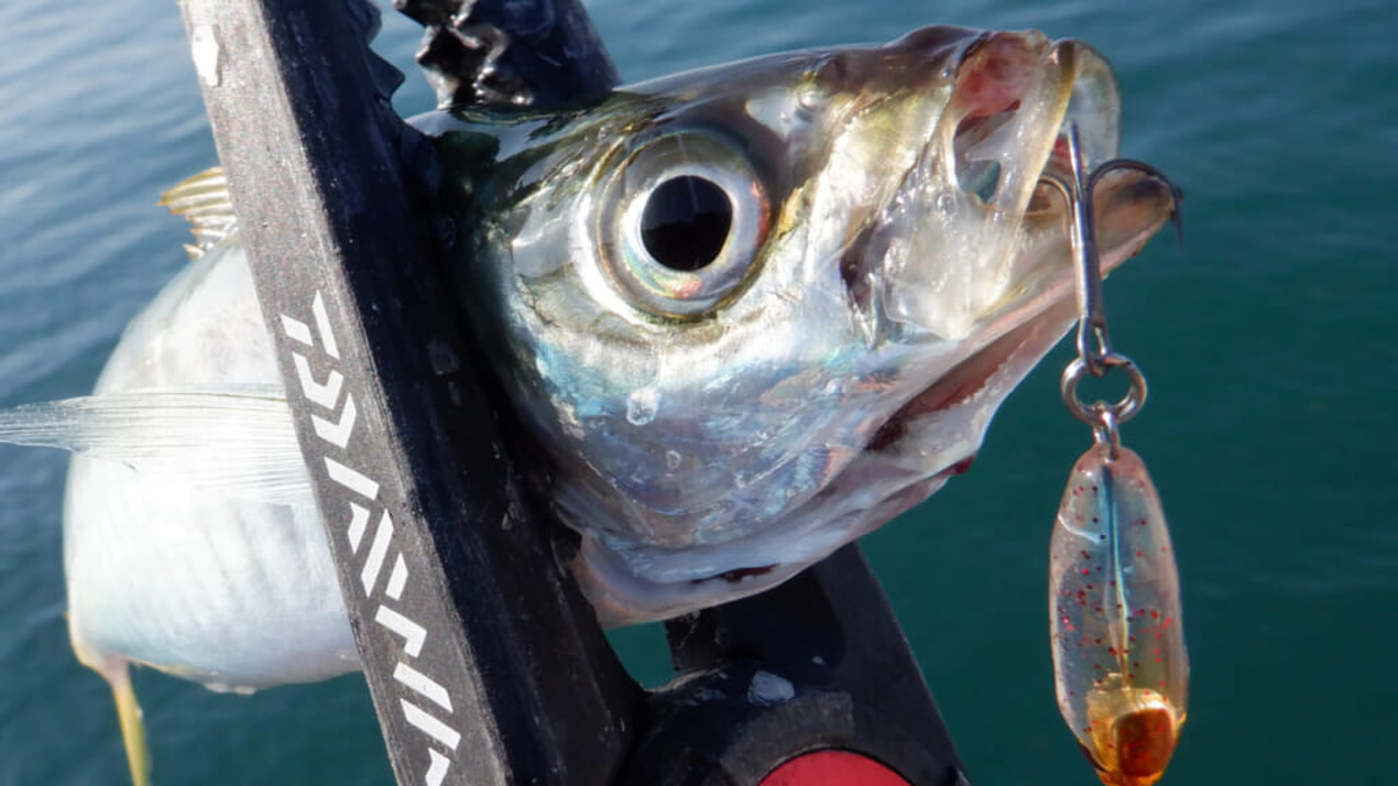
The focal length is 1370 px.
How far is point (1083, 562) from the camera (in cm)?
13.2
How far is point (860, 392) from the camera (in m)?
0.135
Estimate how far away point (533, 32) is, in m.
0.179
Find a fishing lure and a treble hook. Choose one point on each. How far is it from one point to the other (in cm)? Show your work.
Fishing lure: at (1111, 553), depth ≈ 13.1 cm
Treble hook: at (1092, 294), depth ≈ 12.0 cm
Gap in the image plane ≈ 2.4 cm
Depth gap = 13.1 - 12.0 = 1.1 cm
Distance = √(gap in the image plane² + depth gap²) = √(2.4² + 1.1²) = 2.6 cm
